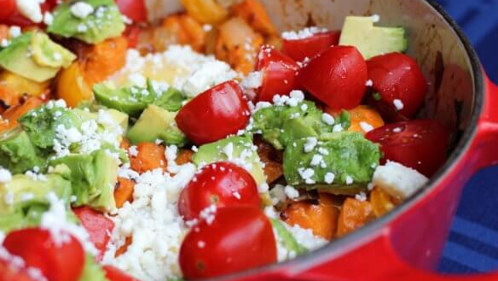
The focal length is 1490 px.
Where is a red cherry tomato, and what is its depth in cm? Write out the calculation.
Pixel: (228, 243)
Edges: (179, 261), (271, 228)
Size in pixels = √((271 - 179)² + (261 - 228)²) = 98 px
True size ≈ 2.7 cm
Distance = focal length · true size / size in pixels = 1490 · 2.7 / 98 = 41.1 cm
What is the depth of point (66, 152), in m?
0.487
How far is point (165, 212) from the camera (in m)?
0.475
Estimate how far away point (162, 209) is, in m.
0.477
